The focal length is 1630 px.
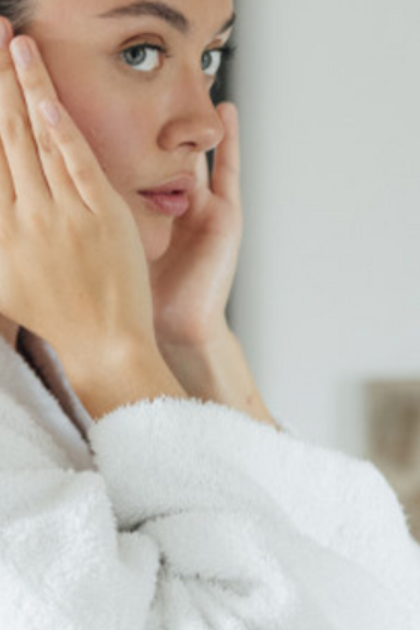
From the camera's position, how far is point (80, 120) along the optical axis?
92 cm

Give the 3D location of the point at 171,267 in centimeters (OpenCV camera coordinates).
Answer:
(-3, -3, 112)

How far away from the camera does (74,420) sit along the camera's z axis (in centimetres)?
108

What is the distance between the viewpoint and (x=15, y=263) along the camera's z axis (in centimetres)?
86

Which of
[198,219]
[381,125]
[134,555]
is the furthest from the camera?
[381,125]

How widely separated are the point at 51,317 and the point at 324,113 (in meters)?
0.99

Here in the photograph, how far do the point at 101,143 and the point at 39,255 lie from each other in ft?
0.34

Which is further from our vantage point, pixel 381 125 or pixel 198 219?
pixel 381 125

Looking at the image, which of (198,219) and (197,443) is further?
(198,219)

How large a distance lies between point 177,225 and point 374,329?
0.69 m

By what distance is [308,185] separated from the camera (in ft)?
5.87

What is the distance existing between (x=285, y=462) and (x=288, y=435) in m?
0.03

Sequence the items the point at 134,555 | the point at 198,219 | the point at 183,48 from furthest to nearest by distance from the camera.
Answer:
the point at 198,219, the point at 183,48, the point at 134,555

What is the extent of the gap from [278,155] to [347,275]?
15cm

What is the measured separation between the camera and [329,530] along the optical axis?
899 mm

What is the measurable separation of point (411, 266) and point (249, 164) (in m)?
0.21

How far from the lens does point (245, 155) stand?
1.79m

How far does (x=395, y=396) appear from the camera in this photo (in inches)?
70.9

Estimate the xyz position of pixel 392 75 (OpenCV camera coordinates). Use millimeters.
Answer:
(198, -260, 1775)

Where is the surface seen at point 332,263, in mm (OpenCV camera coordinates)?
(134, -57, 1794)

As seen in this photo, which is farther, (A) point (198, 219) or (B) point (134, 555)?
(A) point (198, 219)

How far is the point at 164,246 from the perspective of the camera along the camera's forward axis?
40.2 inches

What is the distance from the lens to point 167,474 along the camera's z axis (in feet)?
2.71
